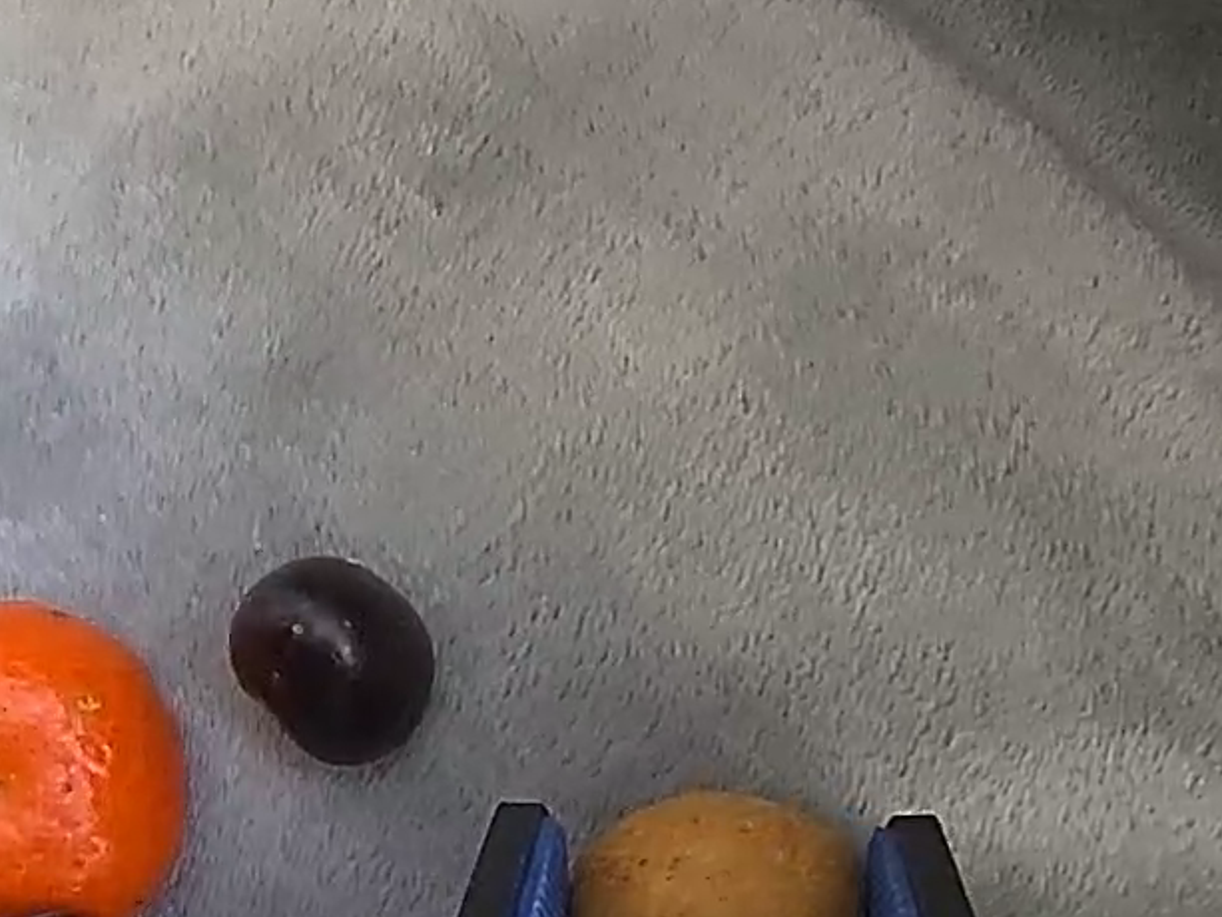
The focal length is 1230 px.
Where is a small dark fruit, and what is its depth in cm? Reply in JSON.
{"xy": [333, 650], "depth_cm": 12.1}
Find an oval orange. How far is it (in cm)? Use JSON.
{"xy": [12, 740], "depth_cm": 11.3}
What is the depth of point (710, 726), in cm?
13.5
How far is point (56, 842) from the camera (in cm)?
11.4
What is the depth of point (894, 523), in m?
0.137
